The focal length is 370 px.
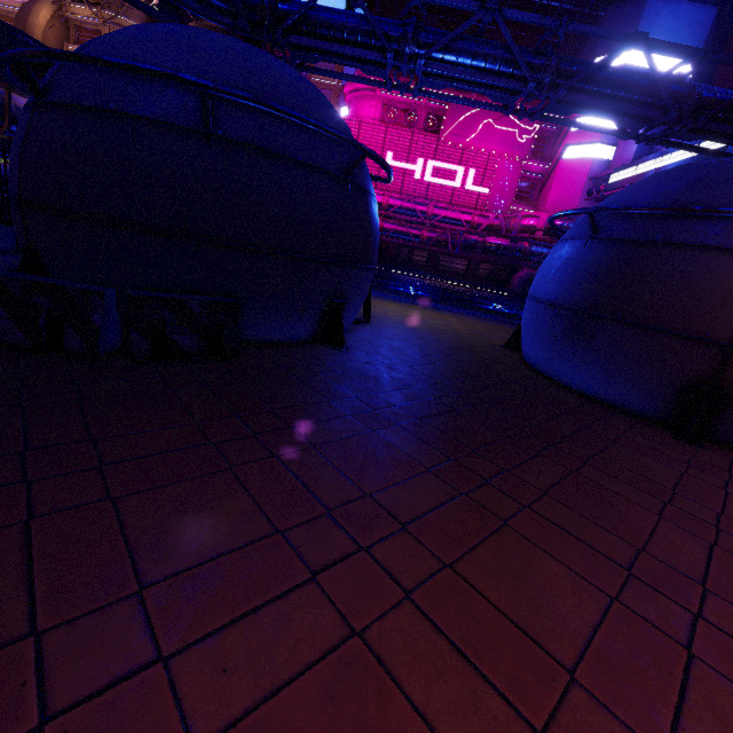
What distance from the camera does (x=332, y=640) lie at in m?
2.02

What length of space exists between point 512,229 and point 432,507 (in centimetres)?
3981

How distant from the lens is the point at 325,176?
653 cm

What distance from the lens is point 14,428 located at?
3.20 m

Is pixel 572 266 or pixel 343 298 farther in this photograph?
pixel 572 266

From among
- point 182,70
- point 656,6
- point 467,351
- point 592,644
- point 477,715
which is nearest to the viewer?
point 477,715

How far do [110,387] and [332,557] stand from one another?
11.0 ft

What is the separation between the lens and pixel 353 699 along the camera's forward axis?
1776mm

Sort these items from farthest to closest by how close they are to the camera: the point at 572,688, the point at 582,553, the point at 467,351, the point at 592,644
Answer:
the point at 467,351, the point at 582,553, the point at 592,644, the point at 572,688

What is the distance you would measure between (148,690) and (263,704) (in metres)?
0.52

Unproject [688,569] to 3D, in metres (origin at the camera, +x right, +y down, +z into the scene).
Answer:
(2.78, 1.75, 3.16)

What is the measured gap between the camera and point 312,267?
6.70 metres

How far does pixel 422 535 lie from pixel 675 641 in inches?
68.9

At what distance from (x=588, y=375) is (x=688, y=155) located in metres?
26.4

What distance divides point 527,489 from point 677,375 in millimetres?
4823

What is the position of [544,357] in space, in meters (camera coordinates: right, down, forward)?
(4.33, -0.21, 8.91)

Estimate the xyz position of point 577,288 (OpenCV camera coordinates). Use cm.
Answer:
(457, -169, 792)

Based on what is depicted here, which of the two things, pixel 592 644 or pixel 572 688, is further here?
pixel 592 644

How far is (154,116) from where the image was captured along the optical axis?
17.5 feet

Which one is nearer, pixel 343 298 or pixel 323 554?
pixel 323 554

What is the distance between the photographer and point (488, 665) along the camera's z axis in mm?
2051

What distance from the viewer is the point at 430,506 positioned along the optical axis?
3.29m

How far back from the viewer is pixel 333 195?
6.71 m
